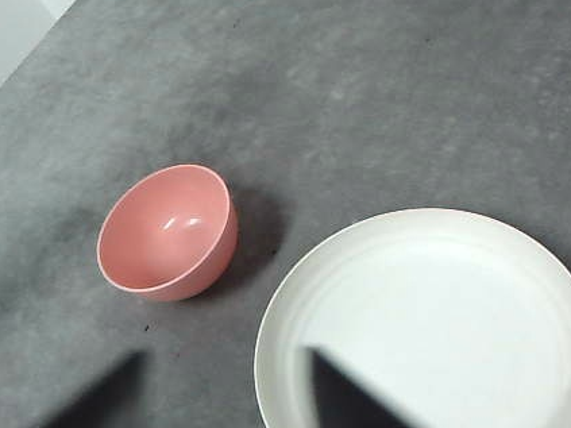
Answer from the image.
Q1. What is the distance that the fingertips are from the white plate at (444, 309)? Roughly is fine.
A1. 31 cm

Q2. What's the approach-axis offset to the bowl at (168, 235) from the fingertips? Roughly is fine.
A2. 39 cm

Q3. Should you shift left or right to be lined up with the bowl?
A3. Left

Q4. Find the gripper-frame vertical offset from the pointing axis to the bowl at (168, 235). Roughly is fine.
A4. Down: 13 cm

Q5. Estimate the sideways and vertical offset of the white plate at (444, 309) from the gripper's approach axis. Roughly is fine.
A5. Right: 14 cm, down: 12 cm

